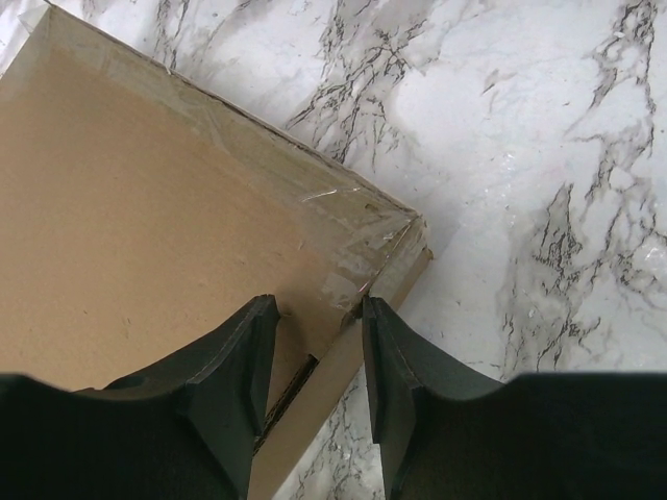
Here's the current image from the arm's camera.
Q1. left or right for the box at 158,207
Reply in plain English.
A1. Left, that's it.

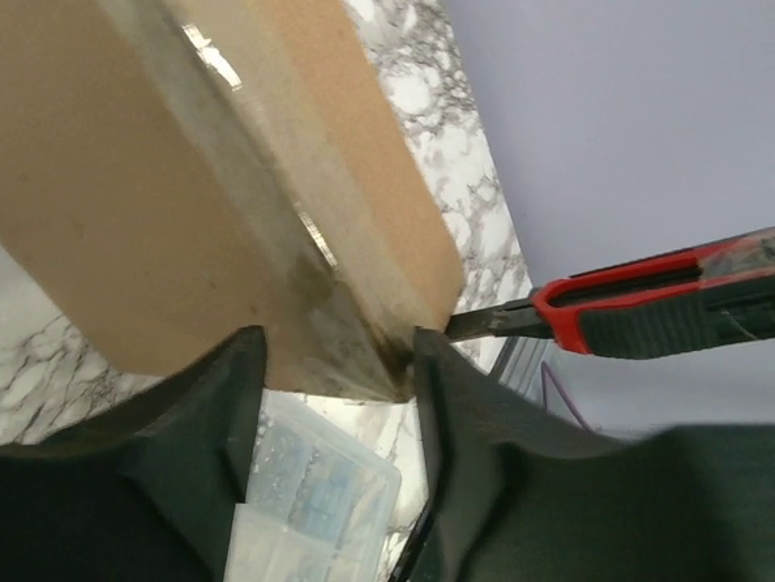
Q2. left or right for the box at 170,135
Reply in plain English.
A2. Left, that's it.

